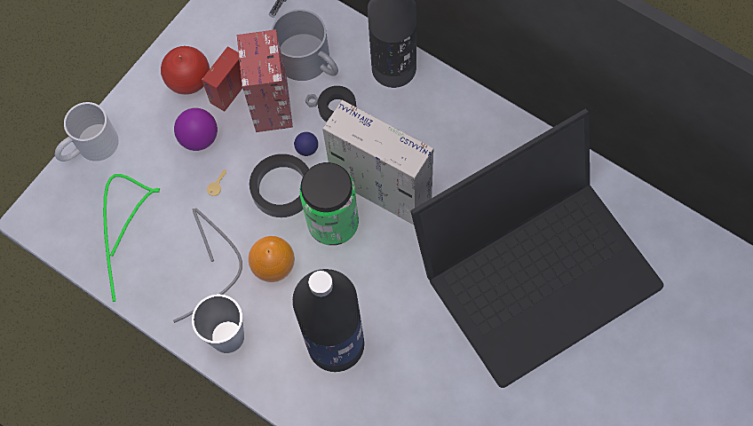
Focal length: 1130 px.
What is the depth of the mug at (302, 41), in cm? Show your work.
Actual span ≈ 11.7 cm
Endpoints: (292, 9), (313, 77)
Span in pixels = √((313 - 292)² + (77 - 9)²) = 71 px
Depth = focal length × actual span / span in pixels = 1130 × 11.7 / 71 = 186.2 cm
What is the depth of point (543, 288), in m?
1.743
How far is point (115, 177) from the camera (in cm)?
184.9
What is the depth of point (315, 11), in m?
1.953
